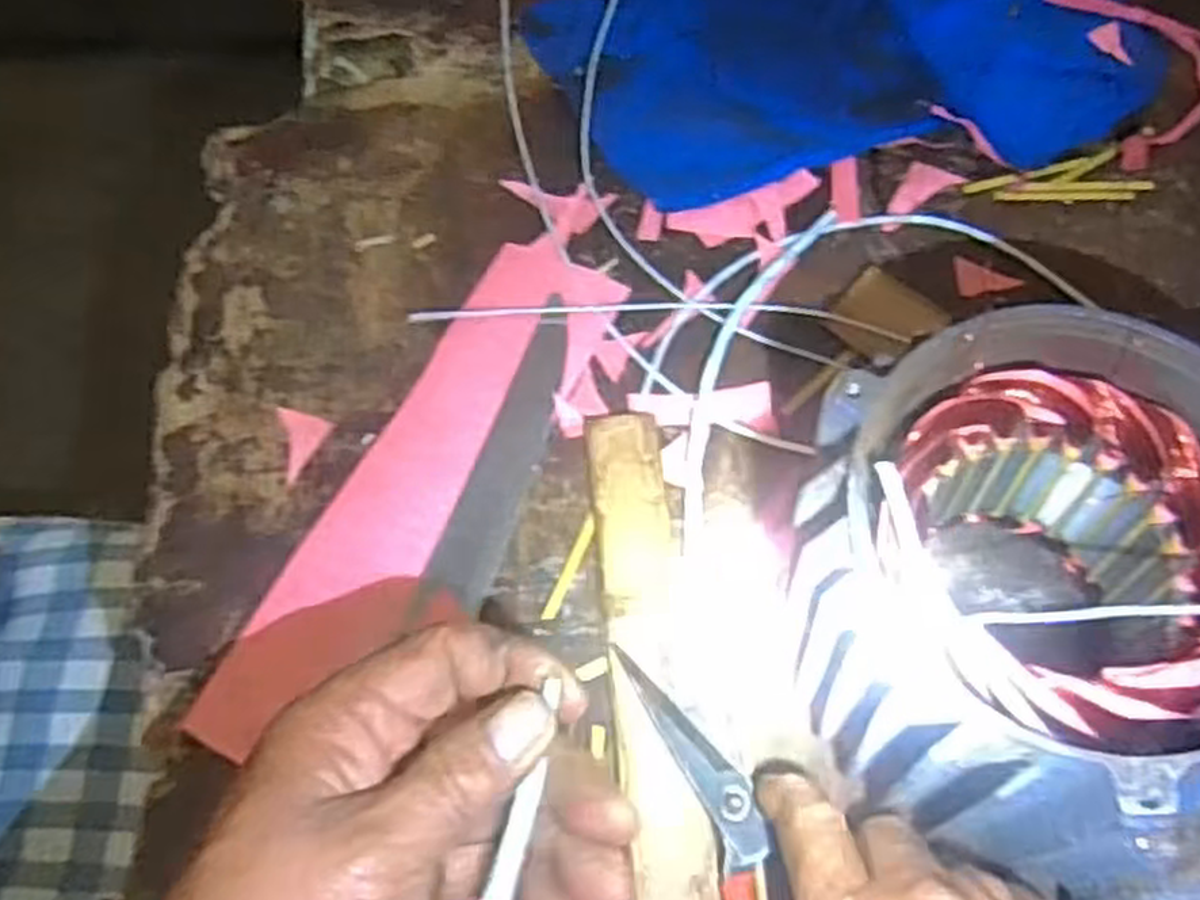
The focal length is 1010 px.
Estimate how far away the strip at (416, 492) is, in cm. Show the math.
Endpoints: (576, 263), (234, 763)
Real size ≈ 28.1 cm
Apparent size = √((576 − 234)² + (763 − 263)²) = 606 px
Distance from the camera = focal length × real size / apparent size = 1010 × 28.1 / 606 = 46.8 cm
